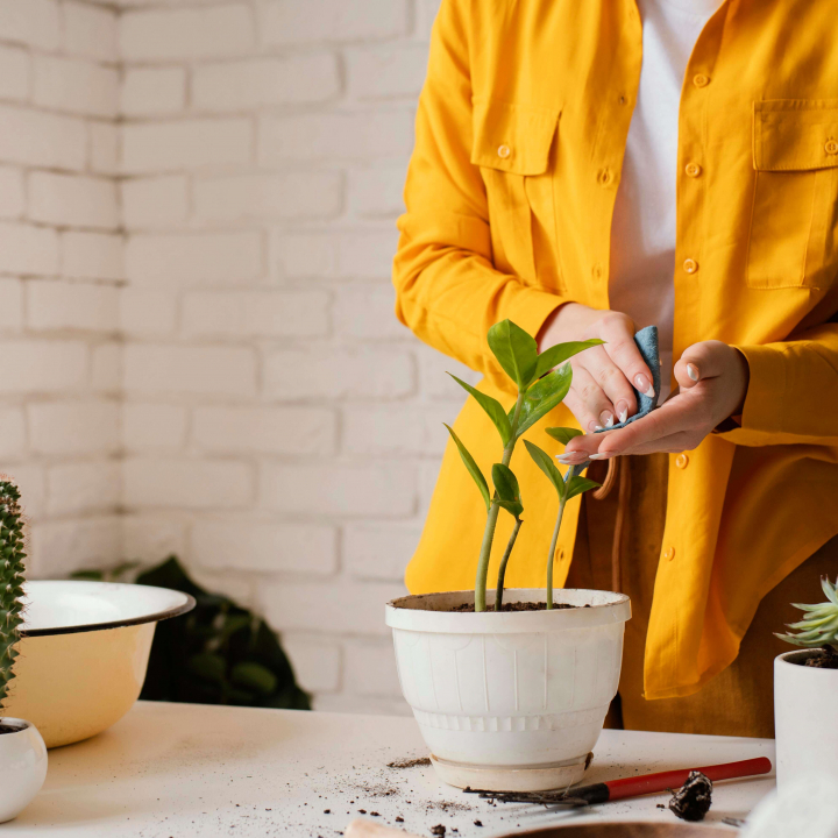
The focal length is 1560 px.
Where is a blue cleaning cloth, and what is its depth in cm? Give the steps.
Location: (643, 400)
Opposite edges: (566, 481), (657, 327)
Span in the image = sqrt((657 - 566)^2 + (481 - 327)^2) = 179 px
Physical span: about 14.1 cm
Distance = focal length * physical span / span in the image = 1560 * 14.1 / 179 = 122.9 cm
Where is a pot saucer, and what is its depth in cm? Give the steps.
Location: (511, 775)
Opposite edges: (437, 773), (583, 775)
Span in the image = sqrt((583 - 437)^2 + (775 - 773)^2) = 146 px
Physical span: about 10.5 cm
Distance = focal length * physical span / span in the image = 1560 * 10.5 / 146 = 112.2 cm
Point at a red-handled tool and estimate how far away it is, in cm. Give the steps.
Location: (632, 785)
Opposite edges: (467, 789), (769, 766)
Span in the image = sqrt((769 - 467)^2 + (789 - 766)^2) = 303 px
Physical span: about 21.5 cm
Distance = focal length * physical span / span in the image = 1560 * 21.5 / 303 = 110.7 cm
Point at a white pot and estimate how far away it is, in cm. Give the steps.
Location: (510, 684)
Opposite edges: (400, 682), (617, 684)
Span in the image = sqrt((617 - 400)^2 + (684 - 682)^2) = 217 px
Physical span: about 15.3 cm
Distance = focal length * physical span / span in the image = 1560 * 15.3 / 217 = 110.0 cm
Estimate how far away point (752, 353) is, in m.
1.283
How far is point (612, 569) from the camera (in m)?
1.447
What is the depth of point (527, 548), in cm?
146.0
